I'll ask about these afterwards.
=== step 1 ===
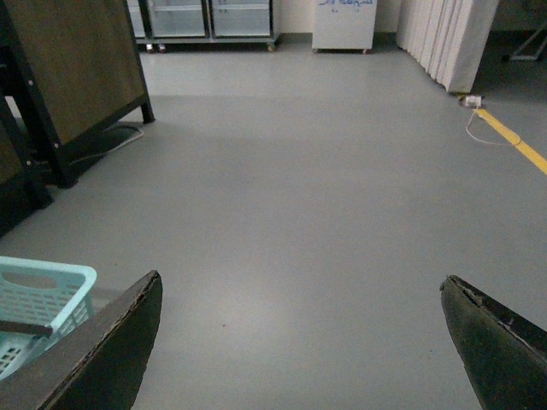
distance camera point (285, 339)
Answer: 0.696 m
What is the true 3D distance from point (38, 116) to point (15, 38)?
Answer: 0.218 m
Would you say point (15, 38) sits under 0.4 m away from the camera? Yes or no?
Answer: No
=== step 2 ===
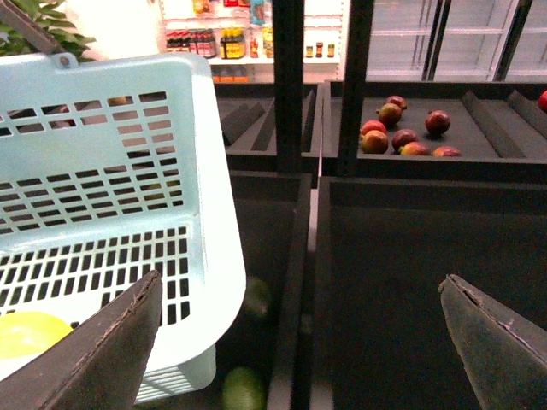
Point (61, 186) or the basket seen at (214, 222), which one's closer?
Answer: The basket seen at (214, 222)
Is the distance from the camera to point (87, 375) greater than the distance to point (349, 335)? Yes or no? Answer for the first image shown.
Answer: No
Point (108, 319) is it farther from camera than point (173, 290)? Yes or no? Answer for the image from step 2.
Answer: No
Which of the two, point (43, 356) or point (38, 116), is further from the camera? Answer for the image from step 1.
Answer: Point (38, 116)
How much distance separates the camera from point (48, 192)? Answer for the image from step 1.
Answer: 1.135 m
